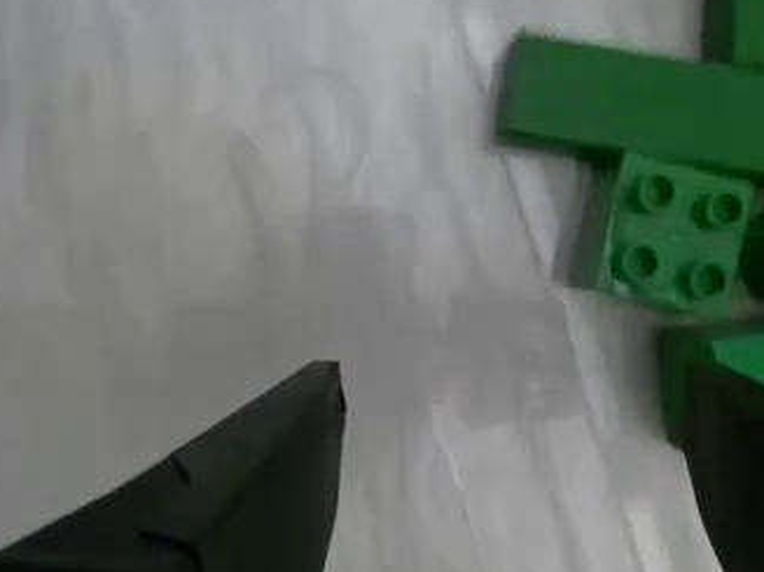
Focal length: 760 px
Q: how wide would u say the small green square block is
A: 1.3 inches.
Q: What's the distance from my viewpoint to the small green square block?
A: 6.6 inches.
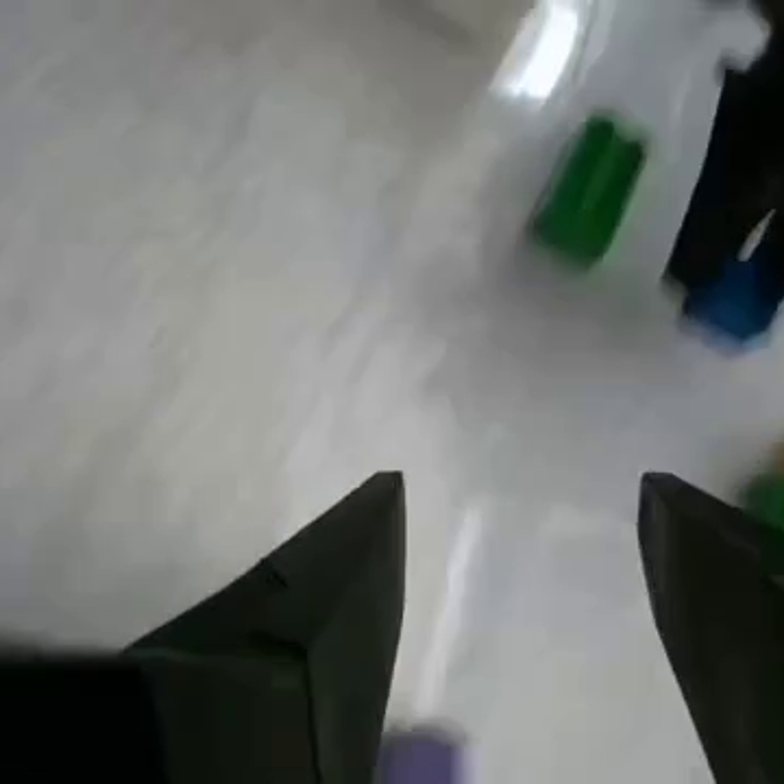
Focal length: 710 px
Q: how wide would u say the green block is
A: 1.2 inches.
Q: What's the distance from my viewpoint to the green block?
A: 11.5 inches.
